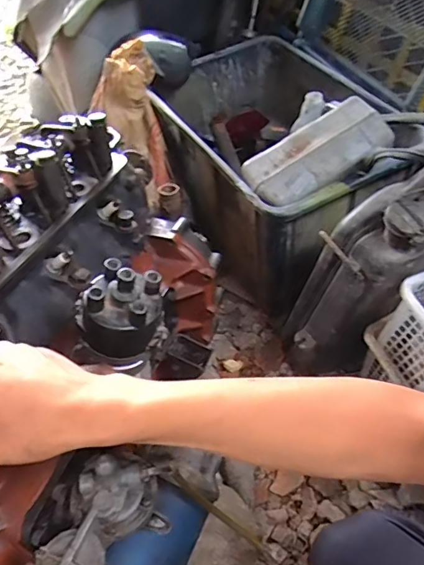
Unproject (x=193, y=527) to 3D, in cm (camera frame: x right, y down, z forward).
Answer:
(-2.1, 28.2, 53.4)

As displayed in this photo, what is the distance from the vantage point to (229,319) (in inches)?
43.42

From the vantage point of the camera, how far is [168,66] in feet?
3.54

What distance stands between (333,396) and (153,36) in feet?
3.41

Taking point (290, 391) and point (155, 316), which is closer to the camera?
point (290, 391)

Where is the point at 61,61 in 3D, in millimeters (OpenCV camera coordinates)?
(-401, -592, 1237)

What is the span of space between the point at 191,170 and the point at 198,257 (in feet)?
1.52

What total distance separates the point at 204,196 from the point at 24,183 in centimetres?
64.6

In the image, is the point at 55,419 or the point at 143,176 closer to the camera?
the point at 55,419

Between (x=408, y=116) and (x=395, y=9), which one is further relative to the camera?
(x=395, y=9)

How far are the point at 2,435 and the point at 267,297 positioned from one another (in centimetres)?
80.1

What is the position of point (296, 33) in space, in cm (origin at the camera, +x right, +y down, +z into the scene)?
(21.1, -62.0, 113.6)

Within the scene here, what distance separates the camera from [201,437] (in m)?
0.32

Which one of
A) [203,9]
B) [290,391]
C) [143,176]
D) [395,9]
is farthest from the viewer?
[203,9]

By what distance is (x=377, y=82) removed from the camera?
1001 mm

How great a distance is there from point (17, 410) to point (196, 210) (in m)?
0.94

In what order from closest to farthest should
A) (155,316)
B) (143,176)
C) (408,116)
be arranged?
(155,316) < (143,176) < (408,116)

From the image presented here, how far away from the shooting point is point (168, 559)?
0.52m

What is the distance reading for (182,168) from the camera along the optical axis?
1.12 meters

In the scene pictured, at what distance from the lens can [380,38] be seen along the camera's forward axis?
957mm

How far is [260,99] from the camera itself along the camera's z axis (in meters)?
1.23

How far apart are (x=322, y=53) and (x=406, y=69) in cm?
20.6

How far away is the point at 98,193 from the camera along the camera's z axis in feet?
1.87
